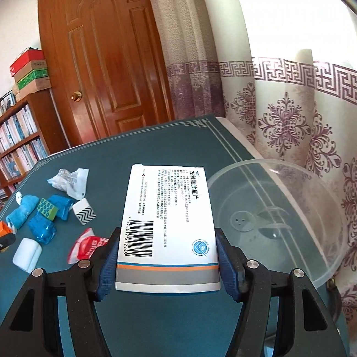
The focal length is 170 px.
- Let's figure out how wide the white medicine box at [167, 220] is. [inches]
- 2.4in
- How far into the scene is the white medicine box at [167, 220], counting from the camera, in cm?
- 11.0cm
